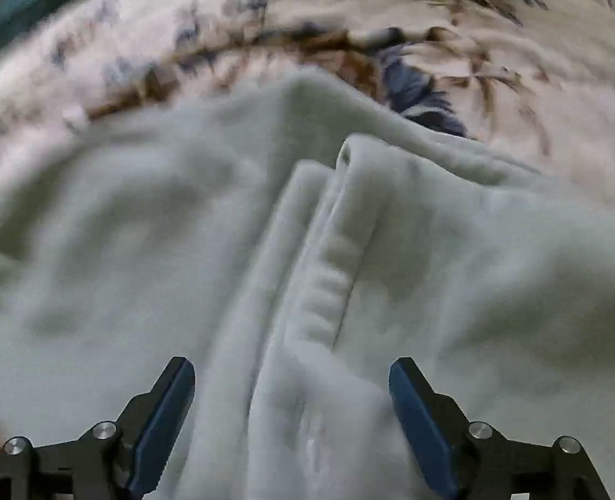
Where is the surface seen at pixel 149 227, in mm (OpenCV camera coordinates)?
(-94, -14, 185)

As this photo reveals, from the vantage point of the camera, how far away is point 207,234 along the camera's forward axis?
0.179 meters

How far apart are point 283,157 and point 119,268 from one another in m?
0.118

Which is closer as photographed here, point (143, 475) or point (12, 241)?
point (143, 475)

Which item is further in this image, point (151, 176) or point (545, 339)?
point (151, 176)

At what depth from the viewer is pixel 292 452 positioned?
10.6 cm

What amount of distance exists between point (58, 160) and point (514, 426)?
1.107ft

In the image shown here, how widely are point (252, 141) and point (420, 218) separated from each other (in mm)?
110

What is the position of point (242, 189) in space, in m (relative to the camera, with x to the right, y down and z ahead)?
(-0.037, -0.035, 0.187)

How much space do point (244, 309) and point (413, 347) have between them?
79 millimetres

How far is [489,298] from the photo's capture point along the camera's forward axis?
5.04 inches

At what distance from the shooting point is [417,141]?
0.578 ft

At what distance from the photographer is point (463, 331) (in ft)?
0.433

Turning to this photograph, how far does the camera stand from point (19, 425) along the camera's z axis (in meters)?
0.133

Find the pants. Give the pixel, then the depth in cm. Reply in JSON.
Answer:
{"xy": [130, 253], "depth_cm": 18.1}

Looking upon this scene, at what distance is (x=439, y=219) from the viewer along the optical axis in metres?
0.151

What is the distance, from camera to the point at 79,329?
6.50 inches

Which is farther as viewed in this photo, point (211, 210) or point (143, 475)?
point (211, 210)
